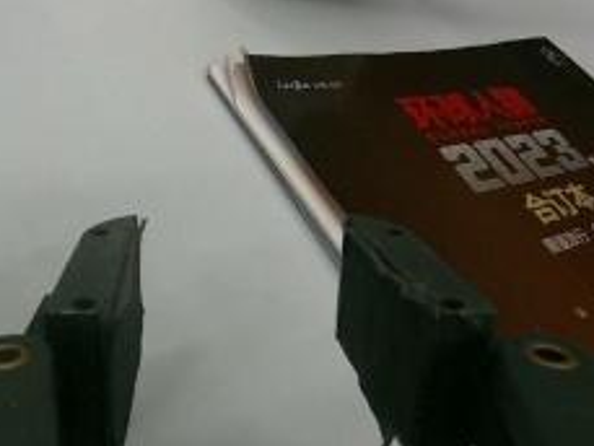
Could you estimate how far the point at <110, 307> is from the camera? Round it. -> Approx. 7 centimetres.
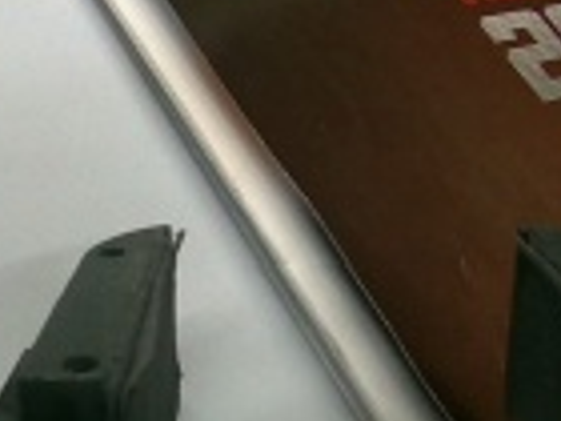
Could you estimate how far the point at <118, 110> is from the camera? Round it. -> Approx. 14 centimetres.
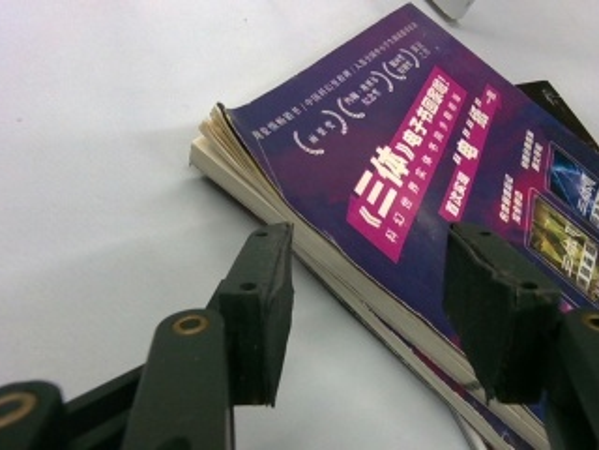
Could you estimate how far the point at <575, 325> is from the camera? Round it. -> Approx. 6 centimetres.
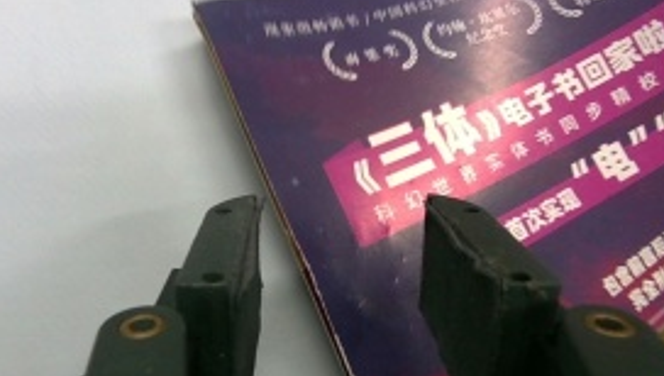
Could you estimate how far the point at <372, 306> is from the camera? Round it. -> Approx. 11 centimetres.
